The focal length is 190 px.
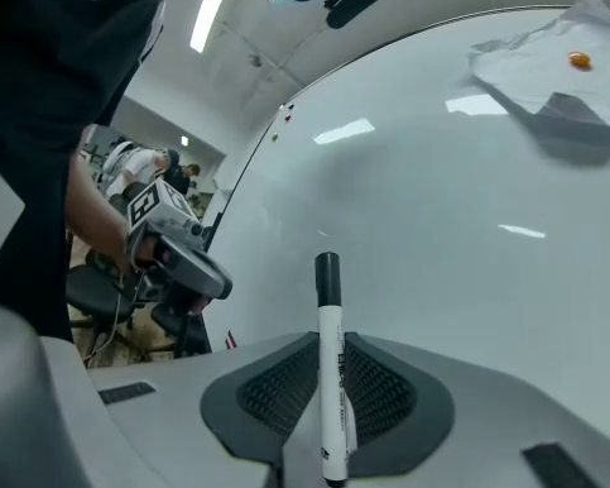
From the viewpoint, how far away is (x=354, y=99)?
0.338 m

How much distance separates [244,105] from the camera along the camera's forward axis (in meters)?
2.660

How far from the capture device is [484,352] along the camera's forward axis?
0.297ft

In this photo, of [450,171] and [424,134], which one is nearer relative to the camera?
[450,171]

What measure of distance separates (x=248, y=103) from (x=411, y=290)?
11.316 feet

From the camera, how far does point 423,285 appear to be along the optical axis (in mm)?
144

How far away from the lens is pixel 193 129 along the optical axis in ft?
9.726

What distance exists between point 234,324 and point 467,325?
412 millimetres

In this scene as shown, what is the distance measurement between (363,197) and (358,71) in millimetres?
418

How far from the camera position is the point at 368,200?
0.224m

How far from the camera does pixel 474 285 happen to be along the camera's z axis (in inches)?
4.40

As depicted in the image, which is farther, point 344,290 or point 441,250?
point 344,290

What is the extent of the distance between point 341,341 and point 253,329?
27.1 cm

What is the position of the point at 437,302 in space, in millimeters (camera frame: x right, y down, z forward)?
(108, 50, 131)

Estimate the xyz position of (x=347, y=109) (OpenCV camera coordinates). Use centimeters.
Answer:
(8.0, -27.9, 34.0)

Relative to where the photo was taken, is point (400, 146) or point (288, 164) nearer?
point (400, 146)

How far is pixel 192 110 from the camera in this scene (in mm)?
2769
